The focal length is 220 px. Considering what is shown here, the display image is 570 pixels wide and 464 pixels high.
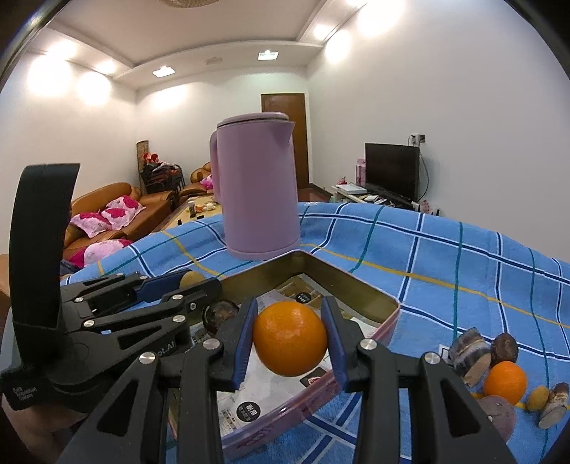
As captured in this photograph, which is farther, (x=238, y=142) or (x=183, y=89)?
(x=183, y=89)

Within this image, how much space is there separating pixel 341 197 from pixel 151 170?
330.6 cm

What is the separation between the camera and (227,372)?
0.063 metres

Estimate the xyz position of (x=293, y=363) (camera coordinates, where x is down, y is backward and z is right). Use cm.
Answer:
(5.1, -8.6, 0.3)

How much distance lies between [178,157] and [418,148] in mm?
4055

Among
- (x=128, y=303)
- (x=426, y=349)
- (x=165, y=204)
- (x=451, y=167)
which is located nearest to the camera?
(x=128, y=303)

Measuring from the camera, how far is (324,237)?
0.395m

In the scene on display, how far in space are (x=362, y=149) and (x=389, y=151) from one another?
2.385ft

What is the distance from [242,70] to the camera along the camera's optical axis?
3232 mm

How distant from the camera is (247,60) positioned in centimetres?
292.1

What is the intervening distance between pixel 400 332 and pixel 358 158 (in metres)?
2.430

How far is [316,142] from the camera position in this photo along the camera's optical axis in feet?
12.248

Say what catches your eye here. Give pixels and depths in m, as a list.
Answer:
- large orange [289,338]: 0.089 m

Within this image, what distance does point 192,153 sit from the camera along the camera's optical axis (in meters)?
3.715

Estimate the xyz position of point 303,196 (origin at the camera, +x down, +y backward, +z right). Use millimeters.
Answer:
(-903, -3896, 296)

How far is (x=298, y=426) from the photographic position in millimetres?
120

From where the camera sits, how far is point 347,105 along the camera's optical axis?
2.391 m

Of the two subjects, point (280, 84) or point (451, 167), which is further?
point (280, 84)
